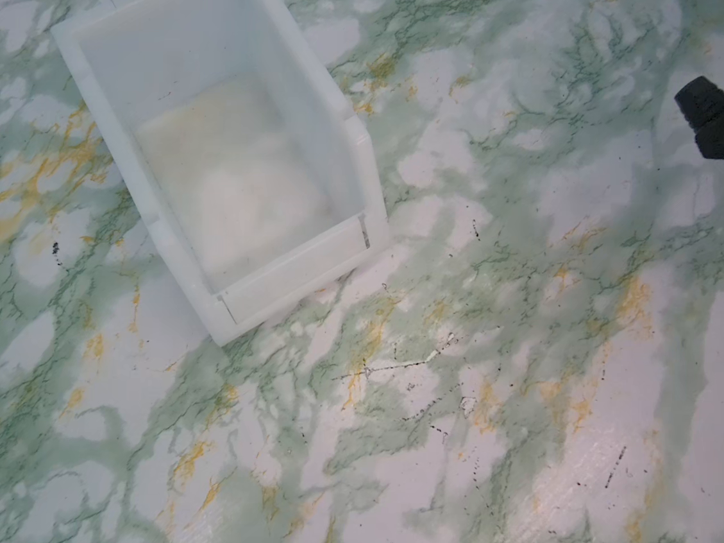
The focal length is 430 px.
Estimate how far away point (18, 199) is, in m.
0.30
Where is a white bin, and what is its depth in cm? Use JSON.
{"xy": [286, 282], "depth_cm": 25.2}
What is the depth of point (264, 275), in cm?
24.3
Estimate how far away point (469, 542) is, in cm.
25.7
